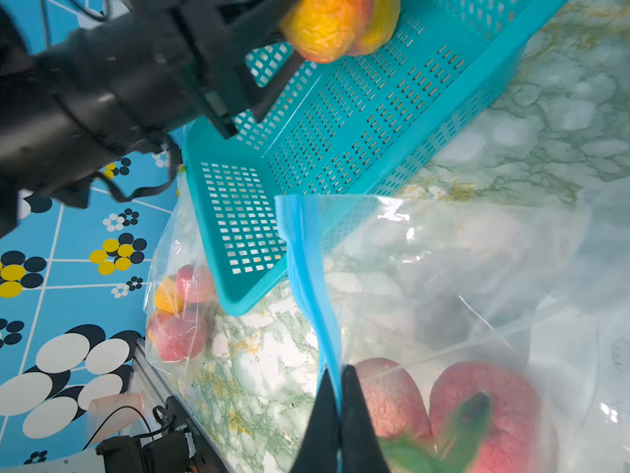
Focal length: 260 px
camera to pixel (x=513, y=37) distance pls
133 mm
In this picture, how far from the camera is pixel (x=601, y=101)?
179 mm
How far is pixel (x=265, y=447) from where the picture was taken?
352 mm
Please tell me the depth of pixel (x=157, y=146) as seen from the camera.
175 mm
Please tell me the depth of pixel (x=193, y=363) as seen from the camera.
485 mm
Is the separation between pixel (x=504, y=176) and the camera under 300 mm? Reply YES or NO.
YES
